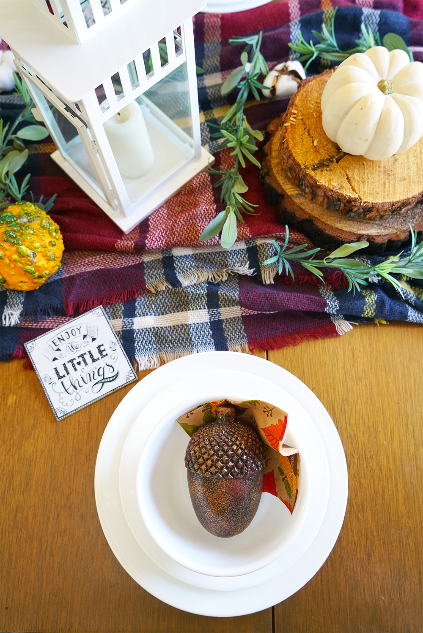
**Estimate depth: the leaf print napkin at (270, 438). (Unit: centimeters)**
55.4

**Need the closer of the white pillar candle at (130, 141) and the decorative acorn at (224, 474) to the camera.**
decorative acorn

**What's the camera depth reading for the green foliage sprig at (237, 142) (centimeters)?**
74.9

**is the acorn cap at (225, 448) nearer to camera compared to point (291, 35)
Yes or no?**
yes

**i need the depth for point (86, 515)
(Unit: centimeters)**
69.0

**camera to point (210, 63) distance pls
(Unit: centimeters)**
83.5

**What depth would a depth sensor at the camera report for point (45, 537) (centimeters)?**
68.5

